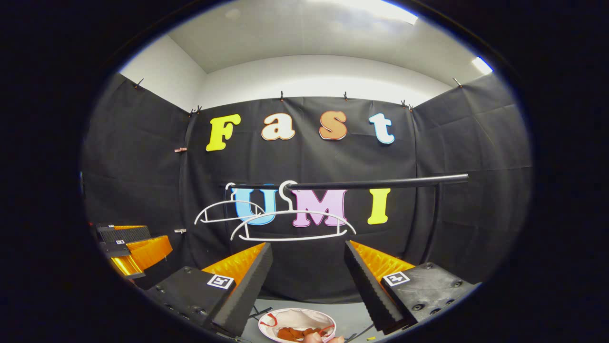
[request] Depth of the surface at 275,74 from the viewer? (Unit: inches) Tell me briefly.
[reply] Maybe 45.0 inches.
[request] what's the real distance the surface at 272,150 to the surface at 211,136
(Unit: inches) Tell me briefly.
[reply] Just about 19.7 inches.
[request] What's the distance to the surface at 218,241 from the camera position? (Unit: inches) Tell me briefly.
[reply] Estimated at 35.1 inches.
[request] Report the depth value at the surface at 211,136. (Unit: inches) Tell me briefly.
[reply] 36.6 inches or so.
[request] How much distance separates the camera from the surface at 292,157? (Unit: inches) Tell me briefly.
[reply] The surface at 292,157 sits about 37.9 inches away.
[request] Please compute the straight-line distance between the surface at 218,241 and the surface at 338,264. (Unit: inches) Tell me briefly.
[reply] I get 34.7 inches.
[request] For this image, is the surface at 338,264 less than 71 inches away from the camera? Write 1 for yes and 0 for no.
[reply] 1
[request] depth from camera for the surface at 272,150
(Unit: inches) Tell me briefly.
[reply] About 37.9 inches from the camera.
